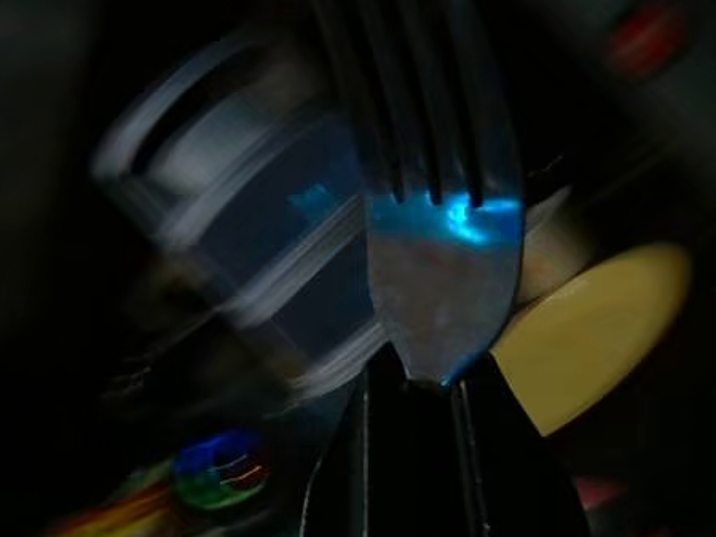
the surface at (480, 134) ↔ the fork at (421, 193) distance (mm) = 14
the surface at (485, 504) ↔ the surface at (214, 97) distance (mm) = 601
the surface at (338, 265) ↔ the surface at (581, 19) distance (mm) = 303
the surface at (305, 265) ↔ the surface at (597, 313) distance (mm) = 263
the fork at (421, 193) distance to camera (mm) = 107
the surface at (480, 134) depth (mm) = 100
sensor-to-surface at (338, 265) distance (mm) = 608
